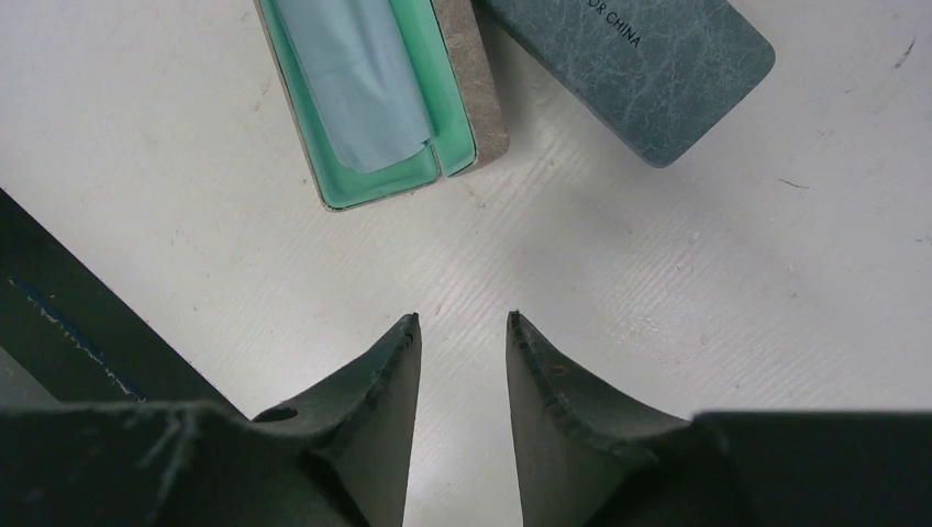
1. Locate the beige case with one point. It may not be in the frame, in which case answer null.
(475,89)
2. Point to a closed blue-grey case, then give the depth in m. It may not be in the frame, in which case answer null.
(638,56), 0.207 metres
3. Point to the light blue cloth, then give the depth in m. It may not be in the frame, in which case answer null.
(356,77), 0.262 metres
